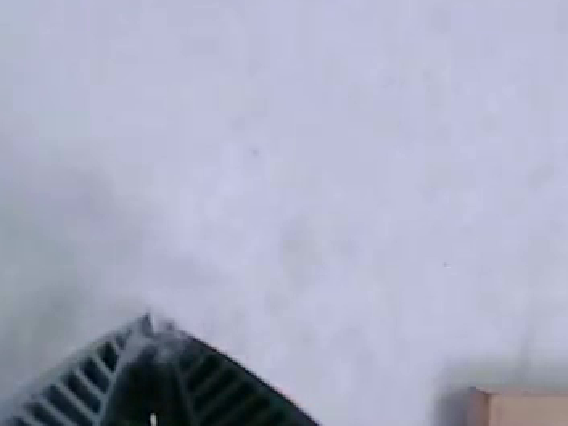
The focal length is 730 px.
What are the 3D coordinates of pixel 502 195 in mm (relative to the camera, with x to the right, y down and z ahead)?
(43, -4, 153)

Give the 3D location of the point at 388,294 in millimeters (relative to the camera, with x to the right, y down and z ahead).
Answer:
(20, 16, 148)

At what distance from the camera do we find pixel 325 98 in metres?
0.145

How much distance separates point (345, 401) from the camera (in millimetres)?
145

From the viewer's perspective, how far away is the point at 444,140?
5.93 inches

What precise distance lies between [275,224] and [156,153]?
0.027 meters

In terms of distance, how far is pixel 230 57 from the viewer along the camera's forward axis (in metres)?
0.142

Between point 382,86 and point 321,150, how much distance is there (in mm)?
18

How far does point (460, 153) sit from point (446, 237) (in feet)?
0.055

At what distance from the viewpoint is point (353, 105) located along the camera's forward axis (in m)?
0.147

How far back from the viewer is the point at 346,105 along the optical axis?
0.146 meters

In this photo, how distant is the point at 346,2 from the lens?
0.480 feet

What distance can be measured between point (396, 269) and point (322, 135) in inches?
1.18

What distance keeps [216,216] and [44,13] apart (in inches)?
2.00

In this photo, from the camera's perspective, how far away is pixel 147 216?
13.8 cm

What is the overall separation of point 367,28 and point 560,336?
7.2 centimetres

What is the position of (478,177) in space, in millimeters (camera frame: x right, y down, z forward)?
(38, -7, 152)

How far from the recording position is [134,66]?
0.138 m
